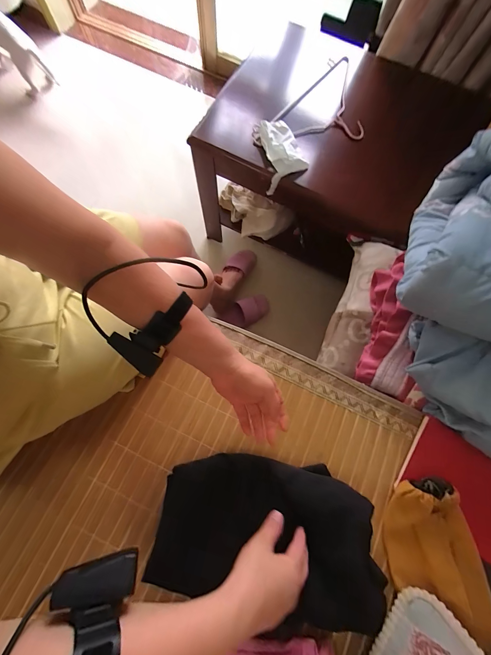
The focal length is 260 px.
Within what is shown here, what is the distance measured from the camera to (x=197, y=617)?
252mm

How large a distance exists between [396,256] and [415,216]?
0.337 feet

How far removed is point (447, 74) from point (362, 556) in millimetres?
1139

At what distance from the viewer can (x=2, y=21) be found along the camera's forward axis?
0.894 meters

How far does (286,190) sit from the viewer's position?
676 millimetres

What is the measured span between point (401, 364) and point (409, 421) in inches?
4.31

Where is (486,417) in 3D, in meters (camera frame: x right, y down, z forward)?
(0.362, 0.134, 0.403)

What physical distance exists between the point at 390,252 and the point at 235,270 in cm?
53.8

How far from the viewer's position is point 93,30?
1.130 m

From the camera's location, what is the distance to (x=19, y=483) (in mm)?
435

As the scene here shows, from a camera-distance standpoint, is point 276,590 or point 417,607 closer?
point 276,590

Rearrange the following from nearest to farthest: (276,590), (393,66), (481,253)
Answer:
(276,590) → (481,253) → (393,66)

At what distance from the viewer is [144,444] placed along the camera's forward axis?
1.448 ft

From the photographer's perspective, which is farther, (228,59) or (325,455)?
(228,59)

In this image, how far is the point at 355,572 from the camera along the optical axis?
14.20 inches

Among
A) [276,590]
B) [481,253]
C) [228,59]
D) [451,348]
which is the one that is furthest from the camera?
[228,59]

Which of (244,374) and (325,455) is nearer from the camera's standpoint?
(244,374)

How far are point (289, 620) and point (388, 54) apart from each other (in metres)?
1.361

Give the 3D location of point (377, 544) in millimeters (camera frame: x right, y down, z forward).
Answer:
(201, 330, 411)

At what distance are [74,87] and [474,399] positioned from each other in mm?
1976

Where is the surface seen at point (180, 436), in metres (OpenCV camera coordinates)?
(-0.113, 0.185, 0.448)

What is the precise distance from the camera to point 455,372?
1.382 feet

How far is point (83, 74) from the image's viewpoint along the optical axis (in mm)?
1232
